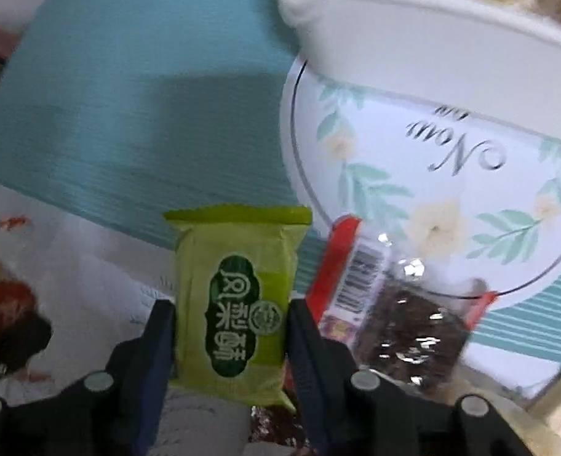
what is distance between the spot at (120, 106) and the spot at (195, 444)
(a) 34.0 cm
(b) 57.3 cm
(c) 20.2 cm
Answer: (c) 20.2 cm
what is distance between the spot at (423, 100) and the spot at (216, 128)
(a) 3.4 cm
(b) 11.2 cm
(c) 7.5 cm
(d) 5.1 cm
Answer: (b) 11.2 cm
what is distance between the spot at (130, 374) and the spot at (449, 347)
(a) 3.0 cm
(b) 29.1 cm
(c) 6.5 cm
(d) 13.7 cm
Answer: (d) 13.7 cm
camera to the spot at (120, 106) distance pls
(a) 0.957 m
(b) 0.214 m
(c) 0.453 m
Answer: (b) 0.214 m
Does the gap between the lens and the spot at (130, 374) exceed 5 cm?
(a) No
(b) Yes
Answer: (b) Yes
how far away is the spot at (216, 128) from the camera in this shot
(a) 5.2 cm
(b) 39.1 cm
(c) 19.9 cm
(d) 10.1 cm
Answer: (c) 19.9 cm
